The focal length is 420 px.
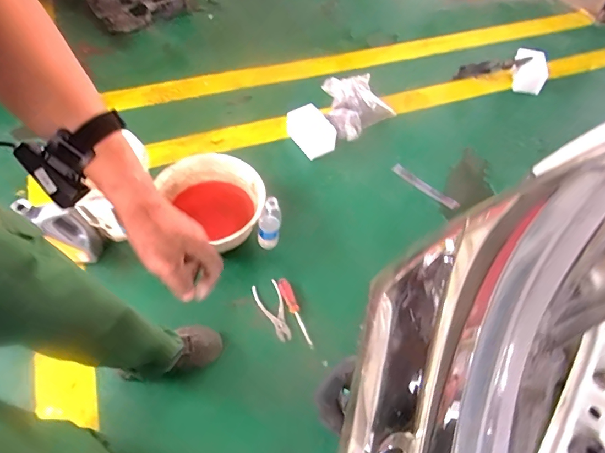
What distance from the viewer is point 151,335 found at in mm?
820

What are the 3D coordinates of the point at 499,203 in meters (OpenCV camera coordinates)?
(0.217, -0.025, 0.464)

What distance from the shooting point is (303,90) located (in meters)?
1.716

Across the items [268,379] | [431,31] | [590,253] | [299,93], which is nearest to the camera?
[590,253]

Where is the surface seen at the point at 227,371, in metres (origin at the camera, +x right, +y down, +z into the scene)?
(-0.200, 0.389, 1.134)

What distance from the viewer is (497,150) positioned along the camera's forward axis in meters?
1.585

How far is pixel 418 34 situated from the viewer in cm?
231.5

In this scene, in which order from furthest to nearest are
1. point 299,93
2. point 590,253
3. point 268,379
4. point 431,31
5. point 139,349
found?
point 431,31 > point 299,93 > point 268,379 > point 139,349 > point 590,253

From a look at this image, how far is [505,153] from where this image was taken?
5.187 ft

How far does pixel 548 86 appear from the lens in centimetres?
176.6

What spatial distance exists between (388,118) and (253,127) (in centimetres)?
51.0

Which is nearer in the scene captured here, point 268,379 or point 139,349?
point 139,349

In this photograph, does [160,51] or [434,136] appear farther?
[160,51]

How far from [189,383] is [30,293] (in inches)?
23.37

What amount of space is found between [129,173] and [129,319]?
17.83 inches

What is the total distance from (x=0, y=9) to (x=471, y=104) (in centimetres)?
167.2

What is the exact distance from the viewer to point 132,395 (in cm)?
106.2

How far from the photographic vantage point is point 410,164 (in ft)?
5.144

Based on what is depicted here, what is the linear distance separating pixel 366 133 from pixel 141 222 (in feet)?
4.210

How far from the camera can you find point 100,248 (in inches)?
49.89

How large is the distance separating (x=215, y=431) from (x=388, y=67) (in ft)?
5.132

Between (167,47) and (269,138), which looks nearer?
(269,138)

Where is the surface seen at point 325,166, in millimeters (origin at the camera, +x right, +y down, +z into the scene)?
(80, -211, 1491)
